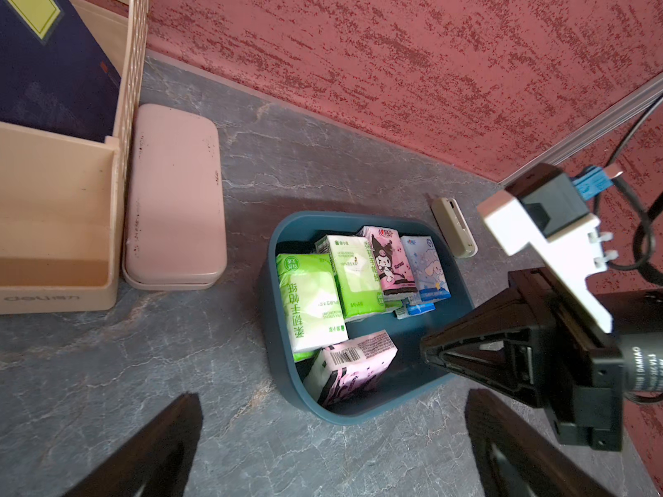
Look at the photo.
[INFO] gripper lateral delta to the light blue packet at (426, 266): right by 10.5 cm
[INFO] jaws-to-pink case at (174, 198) translation: left by 13.2 cm, then up by 1.7 cm, then forward by 16.1 cm
[INFO] fingertip approach offset of the pocket tissues: 15.6 cm
[INFO] the light blue packet at (426, 266) camera range: 32.2 cm
[INFO] the pink barcode packet at (351, 364) horizontal side vs hand: right
[INFO] the pocket tissues horizontal side vs hand: right
[INFO] the pink cartoon packet at (387, 262) lateral side relative to the gripper: right
